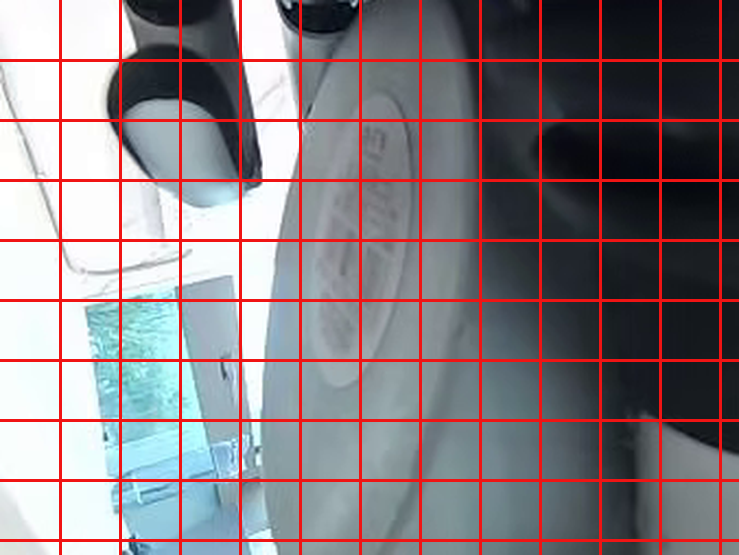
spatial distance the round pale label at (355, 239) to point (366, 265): 0.6 centimetres
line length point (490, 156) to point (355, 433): 3.8 centimetres
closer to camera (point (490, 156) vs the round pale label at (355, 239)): point (490, 156)
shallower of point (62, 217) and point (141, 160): point (141, 160)
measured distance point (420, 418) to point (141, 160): 8.1 centimetres
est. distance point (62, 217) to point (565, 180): 99.2 centimetres
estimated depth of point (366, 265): 8.8 centimetres
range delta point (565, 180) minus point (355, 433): -2.4 centimetres
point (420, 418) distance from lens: 7.0 centimetres
